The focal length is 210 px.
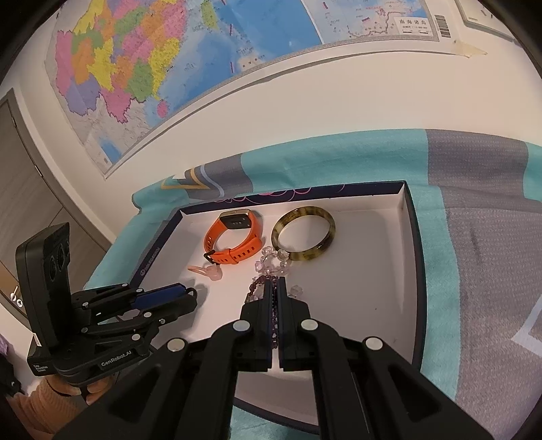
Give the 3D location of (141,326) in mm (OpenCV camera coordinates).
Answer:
(-96, 68, 120)

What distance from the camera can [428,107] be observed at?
150 millimetres

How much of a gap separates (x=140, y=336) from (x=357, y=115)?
0.30 meters

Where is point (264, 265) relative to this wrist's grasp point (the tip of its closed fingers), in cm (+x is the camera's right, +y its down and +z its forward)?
(-0.8, -0.9, 4.8)

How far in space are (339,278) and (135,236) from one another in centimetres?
42.9

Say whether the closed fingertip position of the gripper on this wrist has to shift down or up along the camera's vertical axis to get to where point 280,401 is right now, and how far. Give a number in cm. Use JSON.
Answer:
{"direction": "down", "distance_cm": 7.6}

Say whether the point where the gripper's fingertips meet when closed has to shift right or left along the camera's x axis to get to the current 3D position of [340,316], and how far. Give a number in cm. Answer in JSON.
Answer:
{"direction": "right", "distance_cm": 4.7}

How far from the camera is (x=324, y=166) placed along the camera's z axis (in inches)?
9.69

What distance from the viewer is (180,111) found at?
0.896ft

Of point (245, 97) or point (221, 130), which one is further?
point (221, 130)

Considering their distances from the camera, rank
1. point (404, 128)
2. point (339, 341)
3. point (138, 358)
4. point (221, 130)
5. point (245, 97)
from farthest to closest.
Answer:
1. point (221, 130)
2. point (245, 97)
3. point (404, 128)
4. point (138, 358)
5. point (339, 341)

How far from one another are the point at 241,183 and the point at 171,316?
0.760ft

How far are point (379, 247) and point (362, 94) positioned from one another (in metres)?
0.17

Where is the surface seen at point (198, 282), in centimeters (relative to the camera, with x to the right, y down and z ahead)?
(-8.1, 5.3, 21.3)

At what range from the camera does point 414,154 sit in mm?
184

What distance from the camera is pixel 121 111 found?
300 millimetres

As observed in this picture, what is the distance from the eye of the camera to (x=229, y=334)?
71mm

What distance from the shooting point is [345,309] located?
0.14 m

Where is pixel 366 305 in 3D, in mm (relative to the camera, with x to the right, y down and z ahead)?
(66, 50, 130)

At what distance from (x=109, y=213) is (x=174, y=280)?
3.086 feet

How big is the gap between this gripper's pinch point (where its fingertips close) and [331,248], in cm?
7.1

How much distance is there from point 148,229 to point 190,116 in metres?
0.24

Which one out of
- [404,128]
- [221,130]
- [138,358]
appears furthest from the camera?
[221,130]

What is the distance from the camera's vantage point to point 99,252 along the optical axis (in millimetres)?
1048

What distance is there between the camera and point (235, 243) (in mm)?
229

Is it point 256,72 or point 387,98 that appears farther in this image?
point 256,72
